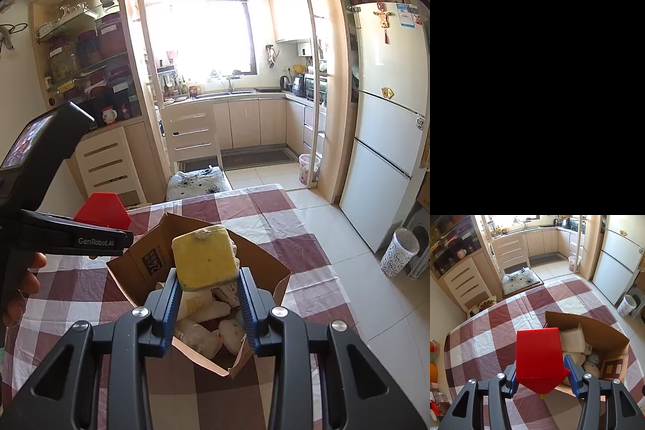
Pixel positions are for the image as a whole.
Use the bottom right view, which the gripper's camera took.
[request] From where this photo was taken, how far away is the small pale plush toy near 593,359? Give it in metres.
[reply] 0.280 m
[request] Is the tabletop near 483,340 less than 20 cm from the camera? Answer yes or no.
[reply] no
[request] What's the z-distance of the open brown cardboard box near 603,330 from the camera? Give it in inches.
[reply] 8.3 in
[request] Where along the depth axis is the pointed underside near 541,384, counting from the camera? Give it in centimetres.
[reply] 7.9 cm
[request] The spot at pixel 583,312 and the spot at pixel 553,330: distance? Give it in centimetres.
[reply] 36.7 cm
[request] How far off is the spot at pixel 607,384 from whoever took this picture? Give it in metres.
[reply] 0.058 m
